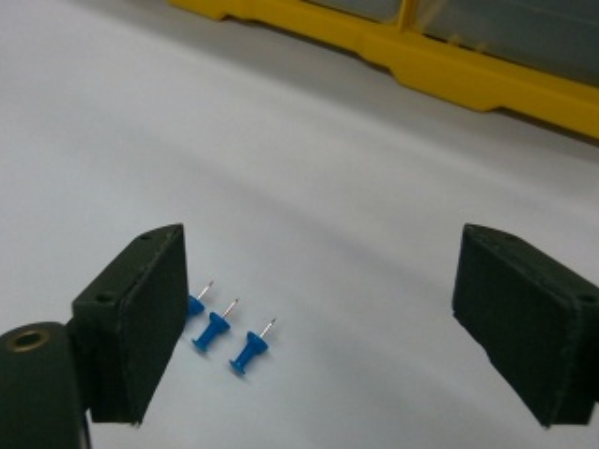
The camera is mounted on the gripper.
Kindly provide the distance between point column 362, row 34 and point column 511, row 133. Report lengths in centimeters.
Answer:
10.1 centimeters
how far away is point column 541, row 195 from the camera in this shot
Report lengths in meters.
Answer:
0.191 meters
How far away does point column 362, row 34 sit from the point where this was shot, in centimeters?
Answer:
23.9 centimeters
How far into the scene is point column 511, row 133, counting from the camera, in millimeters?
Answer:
218 millimeters
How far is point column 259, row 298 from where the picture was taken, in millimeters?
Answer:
156 millimeters
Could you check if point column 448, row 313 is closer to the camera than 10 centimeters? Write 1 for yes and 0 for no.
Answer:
0
